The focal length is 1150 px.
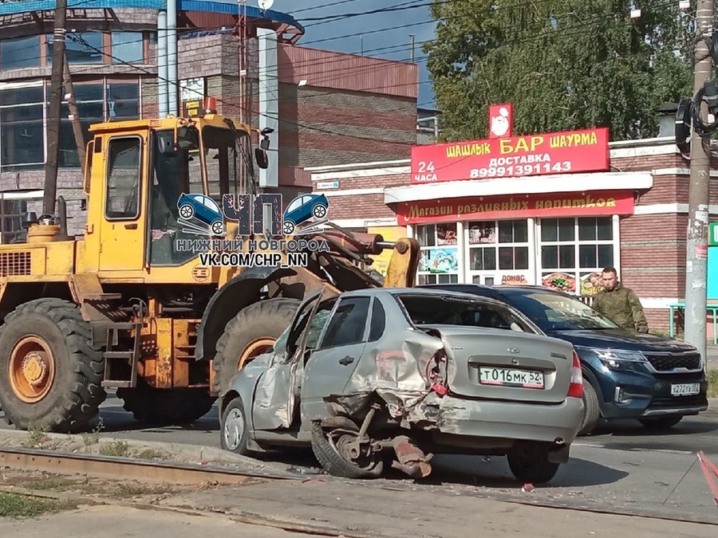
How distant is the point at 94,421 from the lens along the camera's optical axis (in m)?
14.6

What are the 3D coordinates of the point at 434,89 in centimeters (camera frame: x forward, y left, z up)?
(5863, -383, 911)

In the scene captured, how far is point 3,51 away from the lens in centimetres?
4392

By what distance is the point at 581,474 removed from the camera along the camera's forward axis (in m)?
10.0

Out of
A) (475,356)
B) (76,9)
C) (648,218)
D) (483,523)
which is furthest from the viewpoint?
(76,9)

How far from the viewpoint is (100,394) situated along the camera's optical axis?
1249 centimetres

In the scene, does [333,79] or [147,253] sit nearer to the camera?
[147,253]

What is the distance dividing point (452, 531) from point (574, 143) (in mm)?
23484

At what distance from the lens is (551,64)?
47.8m

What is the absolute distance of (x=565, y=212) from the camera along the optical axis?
98.5 ft

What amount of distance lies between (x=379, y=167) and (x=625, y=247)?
812 centimetres

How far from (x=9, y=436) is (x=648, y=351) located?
22.9 feet

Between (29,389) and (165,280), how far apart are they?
6.82ft

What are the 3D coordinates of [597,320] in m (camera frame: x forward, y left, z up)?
(14.05, -2.90, -0.62)

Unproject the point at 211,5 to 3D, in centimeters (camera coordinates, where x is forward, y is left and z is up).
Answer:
(4501, 576, 1034)

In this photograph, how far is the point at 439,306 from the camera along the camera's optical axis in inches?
373

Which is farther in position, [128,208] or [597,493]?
[128,208]

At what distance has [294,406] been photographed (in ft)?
31.8

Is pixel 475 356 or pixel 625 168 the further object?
pixel 625 168

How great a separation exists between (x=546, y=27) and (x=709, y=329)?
78.9ft

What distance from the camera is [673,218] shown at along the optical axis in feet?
91.9

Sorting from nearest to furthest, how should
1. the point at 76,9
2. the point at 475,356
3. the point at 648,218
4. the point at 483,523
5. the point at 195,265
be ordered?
the point at 483,523, the point at 475,356, the point at 195,265, the point at 648,218, the point at 76,9

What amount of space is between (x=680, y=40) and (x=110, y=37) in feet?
79.8
